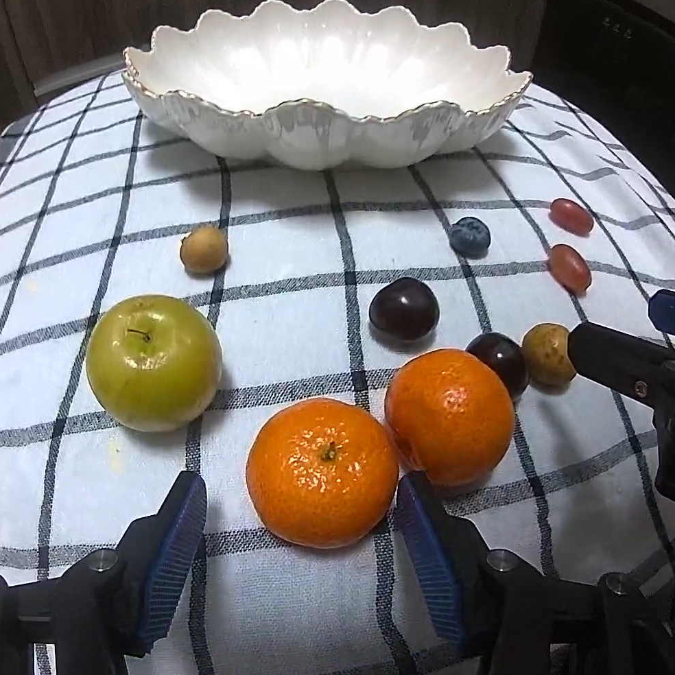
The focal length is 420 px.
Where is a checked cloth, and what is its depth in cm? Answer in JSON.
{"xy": [31, 454], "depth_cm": 14.6}
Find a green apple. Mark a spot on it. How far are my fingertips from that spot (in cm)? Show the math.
Where the fingertips would meet: at (300, 482), depth ≈ 13.1 cm
Green apple: at (154, 361), depth ≈ 12.5 cm
Ahead = object depth − fingertip depth = 12.5 − 13.1 = -0.6 cm
Right of the fingertips ≈ -4.5 cm
Down from the fingertips ≈ -3.8 cm
Distance = √(ahead² + right² + down²) = √((-0.6)² + (-4.5)² + (-3.8)²) = 5.9 cm
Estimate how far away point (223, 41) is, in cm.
28.6
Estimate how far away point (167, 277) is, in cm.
19.3
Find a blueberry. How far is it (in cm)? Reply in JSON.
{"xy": [469, 237], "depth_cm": 19.2}
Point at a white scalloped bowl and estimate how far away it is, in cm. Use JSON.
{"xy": [326, 110], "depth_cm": 15.6}
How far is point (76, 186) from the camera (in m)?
0.236
